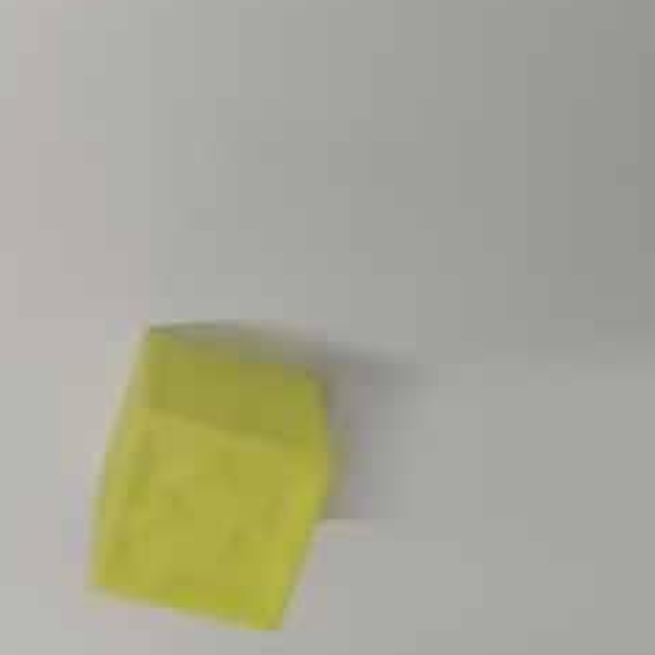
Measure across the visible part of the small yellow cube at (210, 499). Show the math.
True span: about 7.4 cm
Edge pixels: (177, 610), (253, 357)
Span in the image = sqrt((253 - 177)^2 + (610 - 357)^2) = 264 px
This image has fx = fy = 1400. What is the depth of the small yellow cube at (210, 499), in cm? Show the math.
Depth = focal length * true span / span in the image = 1400 * 7.4 / 264 = 39.2 cm
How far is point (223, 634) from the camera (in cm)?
44.8
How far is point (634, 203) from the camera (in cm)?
40.5
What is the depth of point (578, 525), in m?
0.436
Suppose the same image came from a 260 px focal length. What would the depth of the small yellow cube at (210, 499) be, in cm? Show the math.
Depth = focal length * true span / span in the image = 260 * 7.4 / 264 = 7.3 cm
